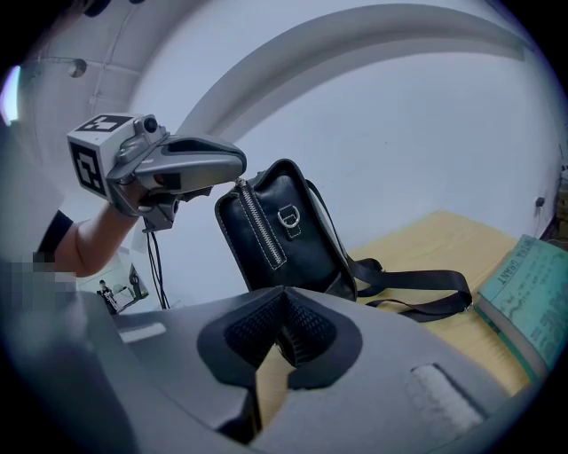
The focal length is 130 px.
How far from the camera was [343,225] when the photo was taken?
0.45 metres

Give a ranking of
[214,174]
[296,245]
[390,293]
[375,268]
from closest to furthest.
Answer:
[214,174] → [296,245] → [390,293] → [375,268]

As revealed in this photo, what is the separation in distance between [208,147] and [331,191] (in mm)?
397

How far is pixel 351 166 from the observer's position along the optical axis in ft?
1.28

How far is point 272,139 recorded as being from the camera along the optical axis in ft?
1.47

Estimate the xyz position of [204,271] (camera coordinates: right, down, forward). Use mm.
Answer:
(-575, 340, 849)

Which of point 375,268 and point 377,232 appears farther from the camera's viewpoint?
point 377,232

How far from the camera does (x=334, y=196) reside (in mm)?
436

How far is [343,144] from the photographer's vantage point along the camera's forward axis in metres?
0.38

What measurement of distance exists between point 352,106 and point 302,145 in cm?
22.0

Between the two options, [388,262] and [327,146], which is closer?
[388,262]

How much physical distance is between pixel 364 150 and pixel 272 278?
45.7 cm

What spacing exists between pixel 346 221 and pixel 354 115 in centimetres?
35.9

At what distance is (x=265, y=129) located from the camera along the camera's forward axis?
1.457 ft

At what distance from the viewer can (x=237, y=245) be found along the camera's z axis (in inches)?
5.25

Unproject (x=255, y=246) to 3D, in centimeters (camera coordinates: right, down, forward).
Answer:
(-3.0, 2.2, 13.2)

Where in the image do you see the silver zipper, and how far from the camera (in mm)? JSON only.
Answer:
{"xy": [262, 233], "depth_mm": 130}

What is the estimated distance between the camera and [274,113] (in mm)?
413
